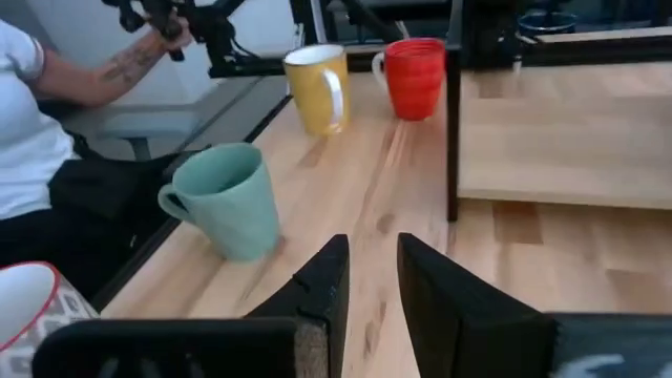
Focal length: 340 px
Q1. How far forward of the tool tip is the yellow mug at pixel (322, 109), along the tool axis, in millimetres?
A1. 416

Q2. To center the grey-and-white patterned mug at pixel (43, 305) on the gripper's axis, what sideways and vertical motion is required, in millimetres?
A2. left 198 and down 86

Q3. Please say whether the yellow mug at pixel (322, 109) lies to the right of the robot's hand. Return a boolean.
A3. false

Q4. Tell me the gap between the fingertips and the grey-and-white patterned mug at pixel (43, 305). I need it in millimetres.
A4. 230

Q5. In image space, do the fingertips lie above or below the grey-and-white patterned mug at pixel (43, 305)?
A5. above

